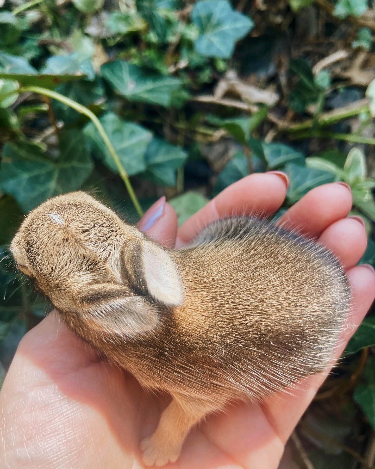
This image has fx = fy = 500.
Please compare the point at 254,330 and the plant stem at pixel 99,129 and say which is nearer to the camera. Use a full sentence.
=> Checking the point at 254,330 against the plant stem at pixel 99,129, the one with less depth is the point at 254,330.
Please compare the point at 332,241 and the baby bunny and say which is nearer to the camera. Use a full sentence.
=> Checking the point at 332,241 against the baby bunny, the one with less depth is the baby bunny.
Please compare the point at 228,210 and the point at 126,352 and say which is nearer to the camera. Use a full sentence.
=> Checking the point at 228,210 against the point at 126,352, the one with less depth is the point at 126,352.
